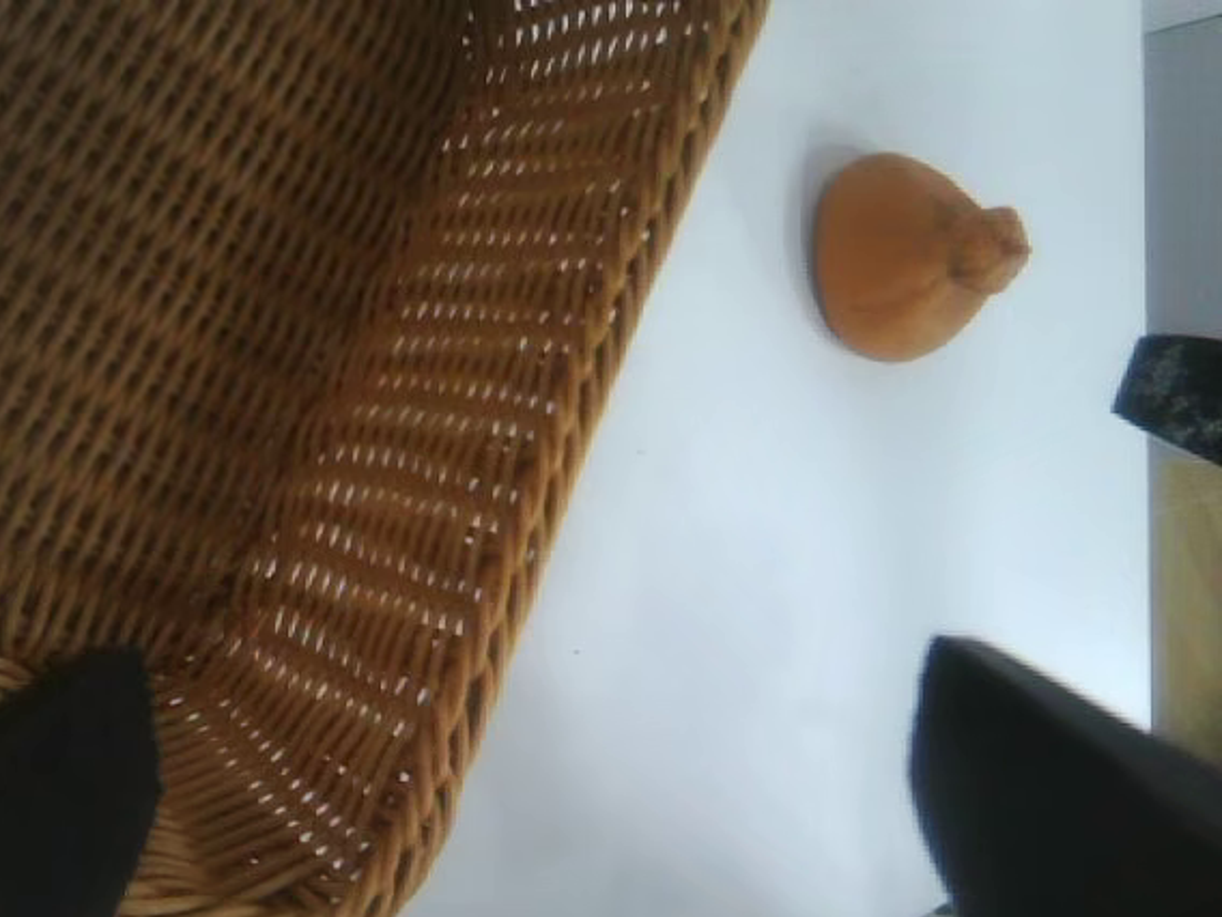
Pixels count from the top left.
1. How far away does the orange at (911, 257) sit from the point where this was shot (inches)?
17.1 inches
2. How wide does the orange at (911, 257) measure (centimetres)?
7.5 centimetres
